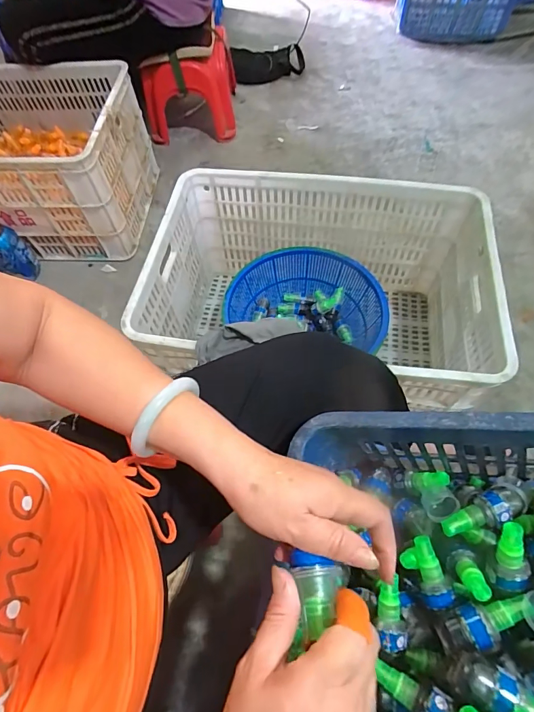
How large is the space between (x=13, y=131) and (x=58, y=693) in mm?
1362

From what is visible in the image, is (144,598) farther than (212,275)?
No

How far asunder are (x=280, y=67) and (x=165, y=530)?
173.7 cm

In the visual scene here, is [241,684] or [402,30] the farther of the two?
[402,30]

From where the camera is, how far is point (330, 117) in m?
1.42

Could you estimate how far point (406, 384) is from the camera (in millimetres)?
615

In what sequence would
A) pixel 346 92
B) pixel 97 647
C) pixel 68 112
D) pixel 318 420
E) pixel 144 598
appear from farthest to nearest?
pixel 346 92
pixel 68 112
pixel 318 420
pixel 144 598
pixel 97 647

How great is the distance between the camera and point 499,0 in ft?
5.38

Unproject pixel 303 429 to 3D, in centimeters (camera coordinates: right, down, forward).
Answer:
(3.7, 7.5, 40.1)

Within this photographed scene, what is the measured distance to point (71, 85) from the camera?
104.0 centimetres

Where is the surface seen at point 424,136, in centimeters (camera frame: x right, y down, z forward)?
(54.2, -75.1, 133.7)

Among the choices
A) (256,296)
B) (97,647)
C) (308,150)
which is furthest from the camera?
(308,150)

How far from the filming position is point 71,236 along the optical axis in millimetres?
1033

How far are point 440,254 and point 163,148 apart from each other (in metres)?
1.01

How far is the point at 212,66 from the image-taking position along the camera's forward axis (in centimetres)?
112.3

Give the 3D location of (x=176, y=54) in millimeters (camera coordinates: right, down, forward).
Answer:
(-255, -846, 1095)

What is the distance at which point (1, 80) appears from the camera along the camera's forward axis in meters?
1.05

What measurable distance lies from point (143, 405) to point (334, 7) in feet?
7.98

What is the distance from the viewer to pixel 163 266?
734 millimetres

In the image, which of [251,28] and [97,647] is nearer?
[97,647]

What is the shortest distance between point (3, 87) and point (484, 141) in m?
1.49

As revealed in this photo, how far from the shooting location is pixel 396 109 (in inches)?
55.39

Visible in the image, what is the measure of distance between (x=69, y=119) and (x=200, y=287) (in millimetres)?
653
